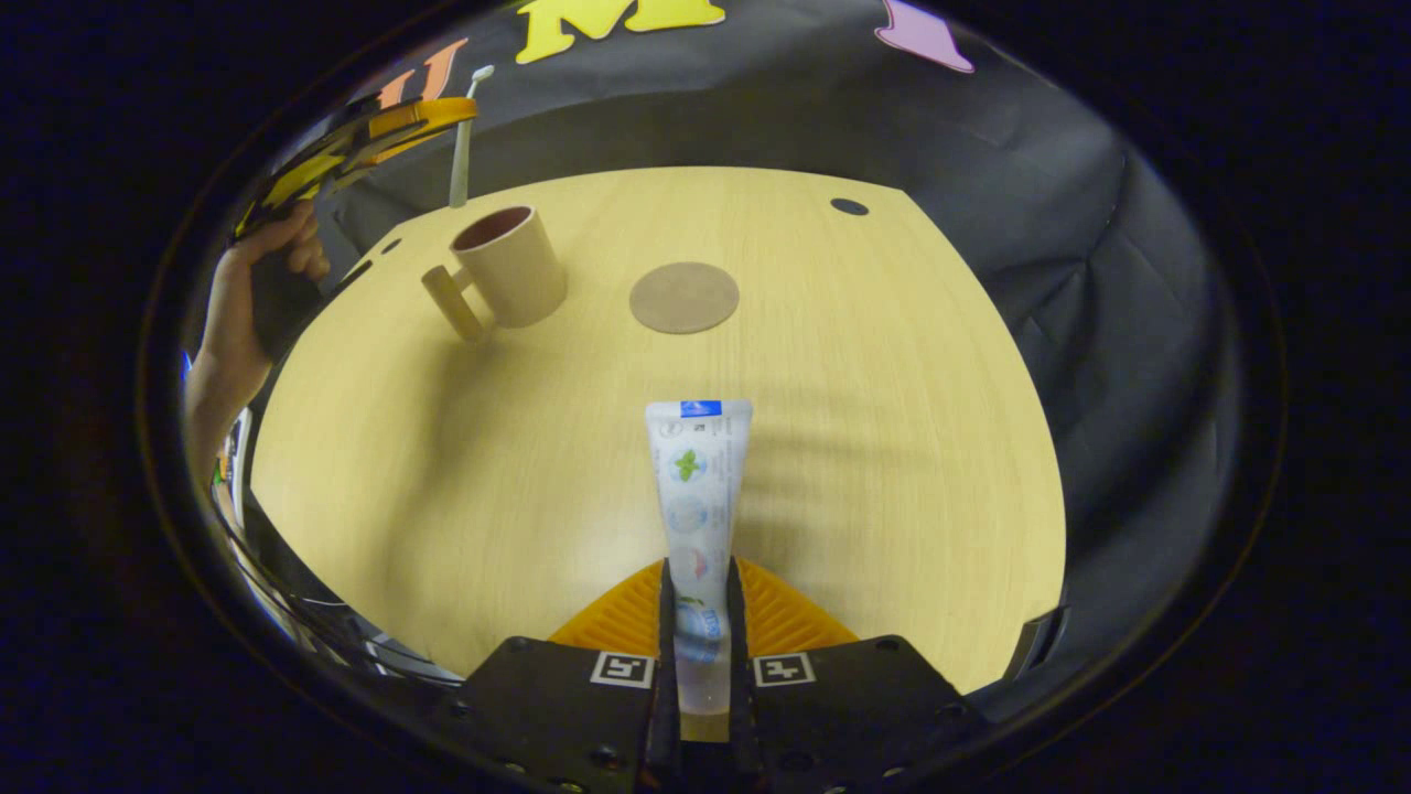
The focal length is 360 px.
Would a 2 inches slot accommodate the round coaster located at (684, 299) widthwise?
no
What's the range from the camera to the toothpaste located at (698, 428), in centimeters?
12.0
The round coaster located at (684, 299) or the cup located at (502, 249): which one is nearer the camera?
cup
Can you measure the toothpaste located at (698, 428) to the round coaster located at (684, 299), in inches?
8.2
